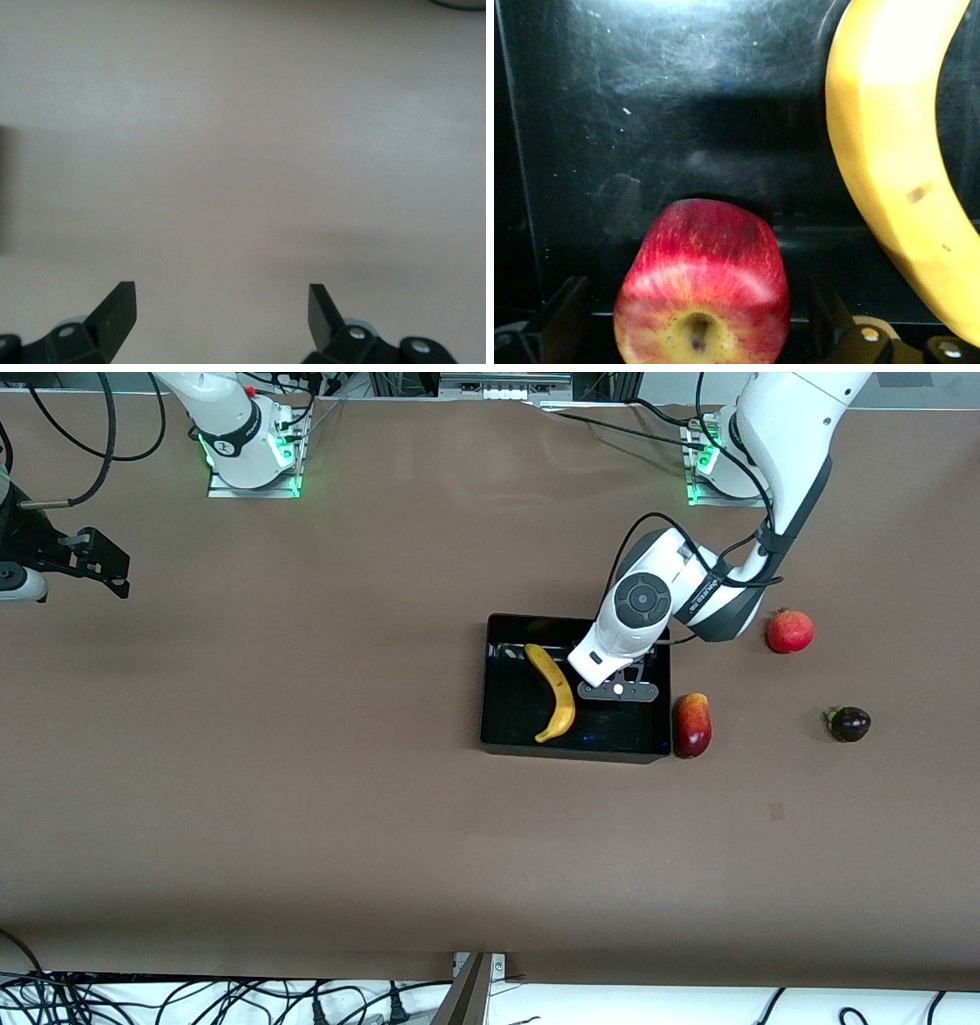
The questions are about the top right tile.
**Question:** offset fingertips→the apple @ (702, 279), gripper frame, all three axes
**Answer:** Right by 3 mm, up by 20 mm and back by 38 mm.

